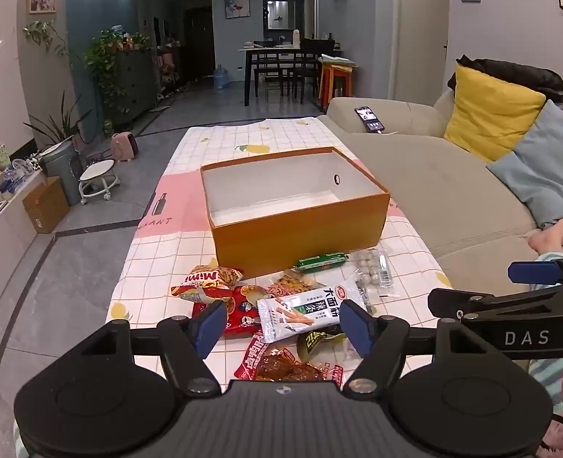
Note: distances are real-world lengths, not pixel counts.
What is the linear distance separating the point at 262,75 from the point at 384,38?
2.865 m

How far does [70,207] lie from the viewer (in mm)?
1418

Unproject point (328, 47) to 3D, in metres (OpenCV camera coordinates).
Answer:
(0.556, -2.169, 2.743)

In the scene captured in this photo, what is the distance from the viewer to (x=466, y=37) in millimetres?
1079

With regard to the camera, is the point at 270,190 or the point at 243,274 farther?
the point at 270,190

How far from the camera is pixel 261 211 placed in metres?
0.590

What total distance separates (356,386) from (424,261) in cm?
47.2

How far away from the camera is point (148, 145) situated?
7.190 feet

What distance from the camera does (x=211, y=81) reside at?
4984 mm

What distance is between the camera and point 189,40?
4676 mm

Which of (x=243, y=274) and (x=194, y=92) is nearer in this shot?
(x=243, y=274)

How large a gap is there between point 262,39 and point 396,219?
16.524ft

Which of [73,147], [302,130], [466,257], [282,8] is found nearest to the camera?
[466,257]

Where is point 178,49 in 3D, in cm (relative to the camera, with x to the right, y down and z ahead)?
(-216.4, -380.4, 460.4)

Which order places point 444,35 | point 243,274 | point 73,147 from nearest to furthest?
point 243,274
point 73,147
point 444,35

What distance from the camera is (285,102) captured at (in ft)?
10.854

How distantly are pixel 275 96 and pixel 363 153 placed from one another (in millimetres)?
3295

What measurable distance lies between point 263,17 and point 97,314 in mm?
5207

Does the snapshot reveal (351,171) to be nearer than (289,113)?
Yes

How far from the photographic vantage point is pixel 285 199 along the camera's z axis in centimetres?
62.7

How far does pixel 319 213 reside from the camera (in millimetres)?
411

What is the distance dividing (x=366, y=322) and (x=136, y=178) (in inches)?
75.34

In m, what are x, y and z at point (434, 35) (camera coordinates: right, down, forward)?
(1.582, -2.042, 2.008)
